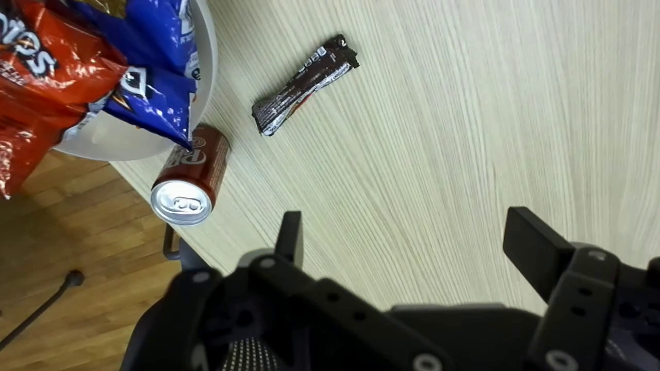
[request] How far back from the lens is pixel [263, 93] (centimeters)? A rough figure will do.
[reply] around 40 centimeters
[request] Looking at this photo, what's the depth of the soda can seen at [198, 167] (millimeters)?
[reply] around 354 millimeters
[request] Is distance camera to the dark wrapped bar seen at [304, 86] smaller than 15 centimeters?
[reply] no
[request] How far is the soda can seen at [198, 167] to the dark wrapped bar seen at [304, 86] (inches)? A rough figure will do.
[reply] around 5 inches
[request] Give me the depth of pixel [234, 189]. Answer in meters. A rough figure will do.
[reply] around 0.47 meters
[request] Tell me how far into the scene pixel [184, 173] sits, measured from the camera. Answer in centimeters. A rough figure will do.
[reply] around 34 centimeters
